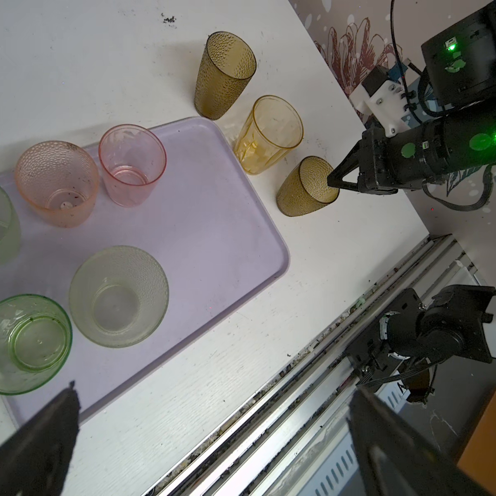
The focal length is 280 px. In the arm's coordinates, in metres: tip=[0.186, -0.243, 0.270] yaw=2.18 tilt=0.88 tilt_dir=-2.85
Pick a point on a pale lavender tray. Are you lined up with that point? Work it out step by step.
Pale lavender tray: pixel (202, 224)
Where the gripper would land if it went straight down: (130, 367)
Gap right in the picture: about 0.085 m
Gap up in the picture: about 0.177 m
Picture right, in the arm's axes = (cos(yaw), sin(yaw)) = (cos(2.18), sin(2.18)) = (-0.572, 0.820)
Picture up, in the arm's axes = (-sin(yaw), cos(yaw)) = (-0.820, -0.572)
Move = gap right * picture right + gap up * picture up = 0.085 * (-0.572, 0.820) + 0.177 * (-0.820, -0.572) = (-0.194, -0.032) m
New position = tip + move = (0.186, -0.243) + (-0.194, -0.032) = (-0.008, -0.275) m
Distance to move = sqrt((-0.194)^2 + (-0.032)^2) = 0.197 m
Lined up (within 0.02 m)? 0.197 >= 0.02, so no
